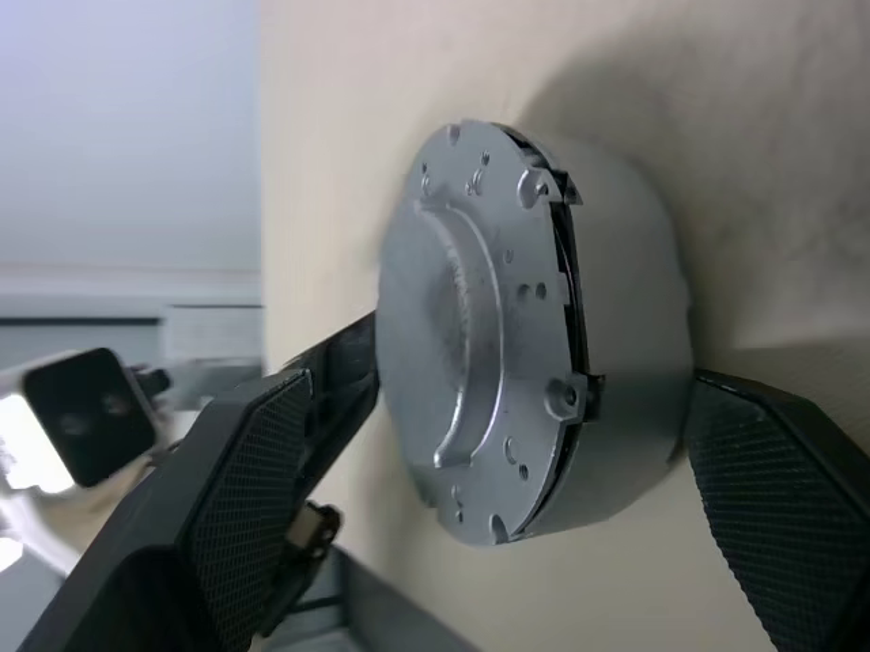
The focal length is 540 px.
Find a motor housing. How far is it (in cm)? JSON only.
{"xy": [617, 340], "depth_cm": 8.0}
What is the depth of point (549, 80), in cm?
14.1
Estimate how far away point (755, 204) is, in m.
0.095
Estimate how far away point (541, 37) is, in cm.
14.3
